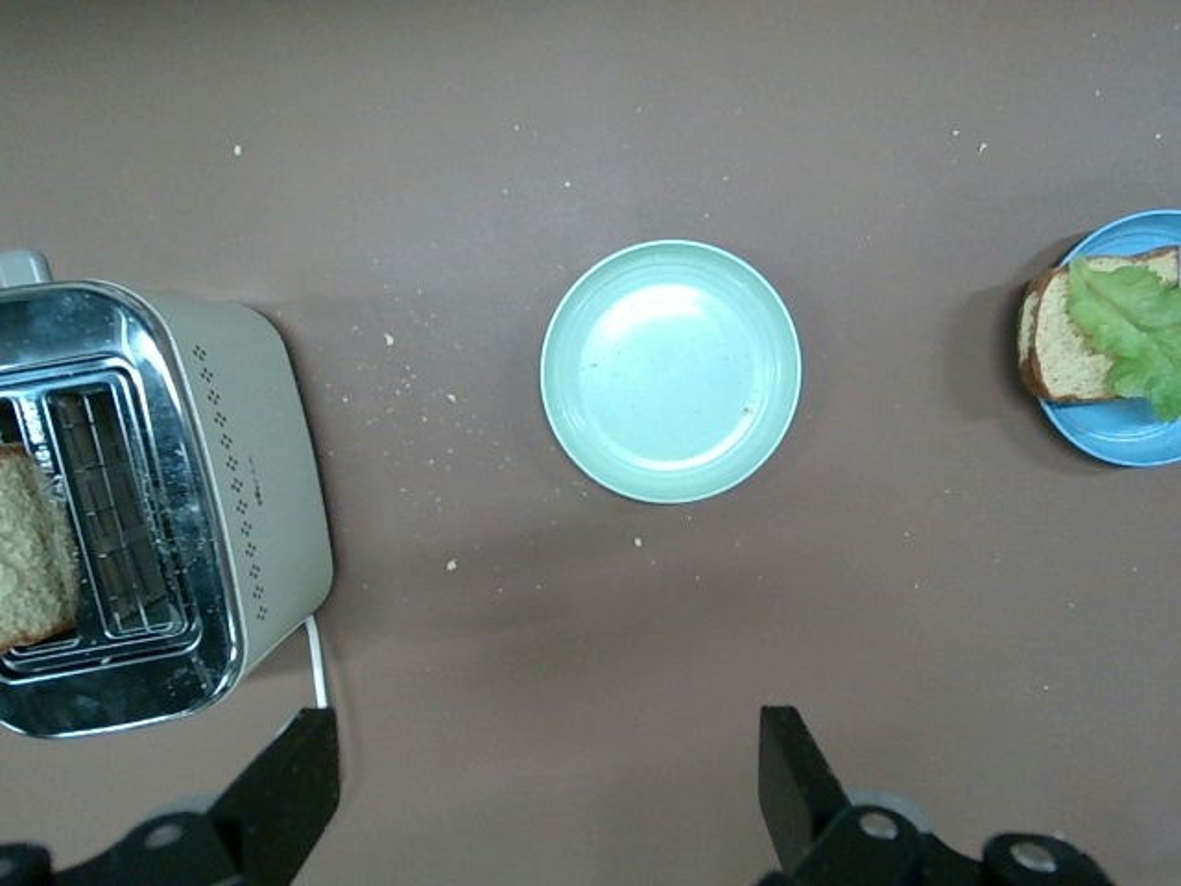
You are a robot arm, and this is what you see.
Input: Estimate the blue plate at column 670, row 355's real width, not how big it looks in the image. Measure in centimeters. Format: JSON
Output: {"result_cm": 19.9}
